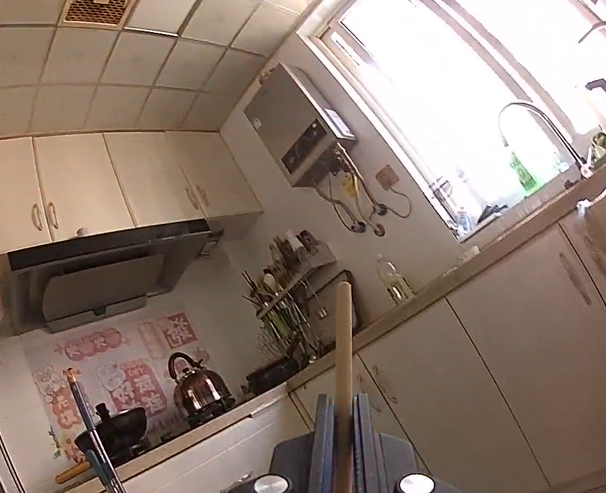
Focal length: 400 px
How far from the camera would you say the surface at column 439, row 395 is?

107.1 cm

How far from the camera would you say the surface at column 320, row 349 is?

181.8 cm

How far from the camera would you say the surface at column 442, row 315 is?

104.7 cm

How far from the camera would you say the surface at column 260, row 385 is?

171.8 cm

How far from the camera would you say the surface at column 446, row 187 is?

163.1 cm

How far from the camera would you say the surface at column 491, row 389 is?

96.1 cm

